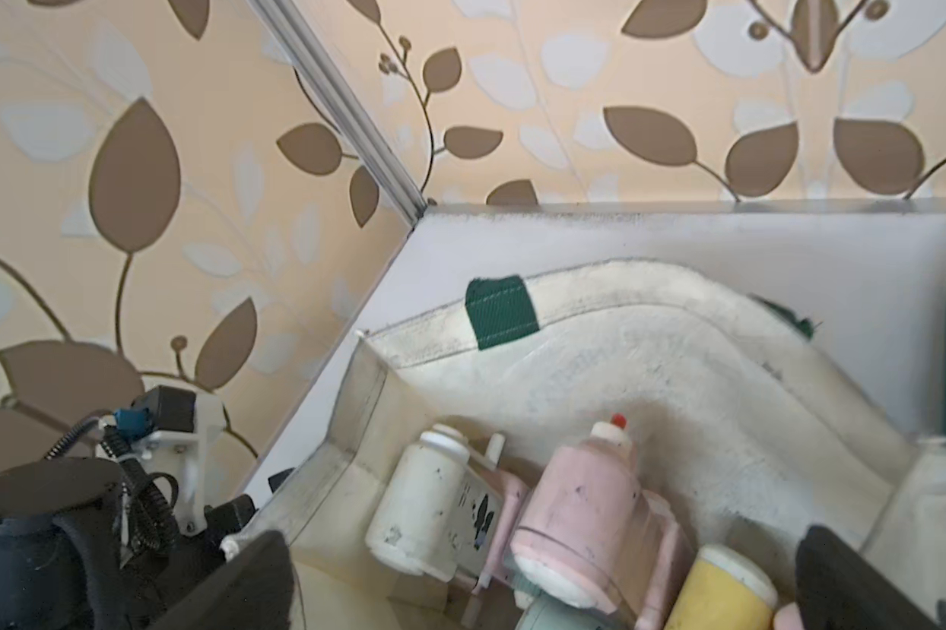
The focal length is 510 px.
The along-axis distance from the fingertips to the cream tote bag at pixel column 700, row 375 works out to 183 millimetres.
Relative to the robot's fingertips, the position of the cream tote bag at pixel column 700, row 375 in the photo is higher.
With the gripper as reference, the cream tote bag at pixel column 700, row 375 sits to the right.
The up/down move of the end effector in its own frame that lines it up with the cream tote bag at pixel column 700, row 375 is 97 millimetres down.
